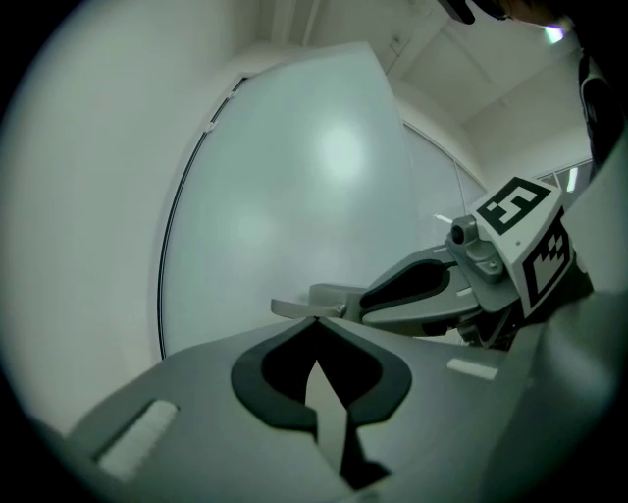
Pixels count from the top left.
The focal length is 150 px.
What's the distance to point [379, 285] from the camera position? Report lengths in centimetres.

15.6 centimetres.

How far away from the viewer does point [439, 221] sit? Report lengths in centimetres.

87.4 centimetres.

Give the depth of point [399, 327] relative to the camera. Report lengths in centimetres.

10.7 centimetres.

